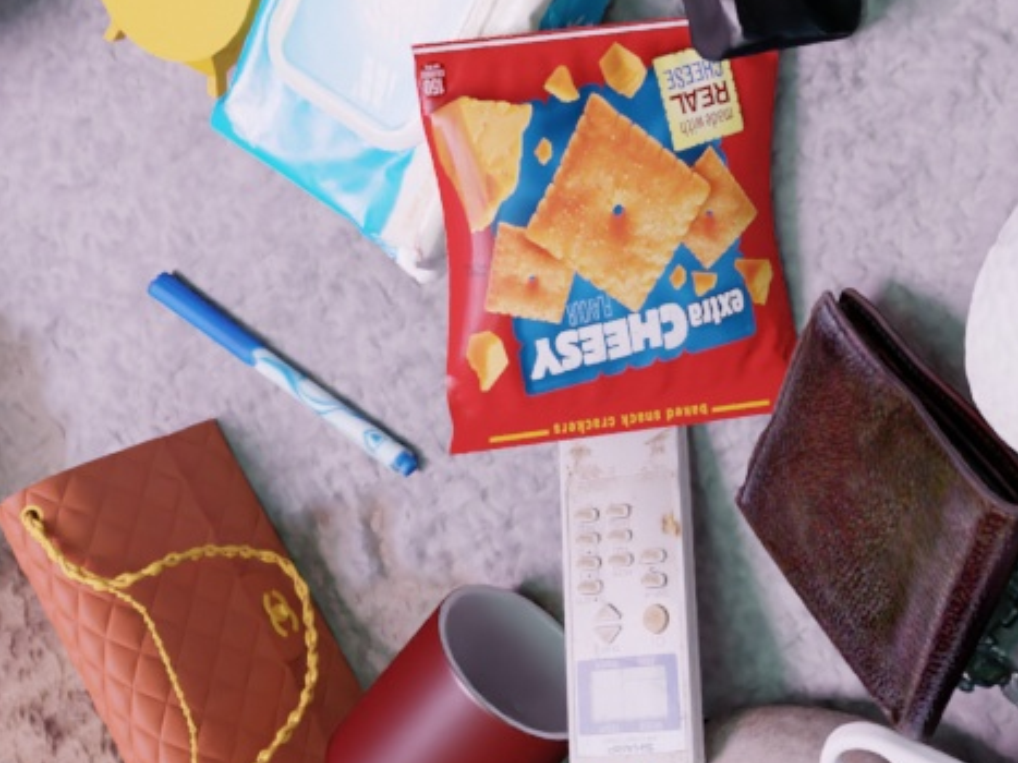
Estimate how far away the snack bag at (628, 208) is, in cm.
69.8
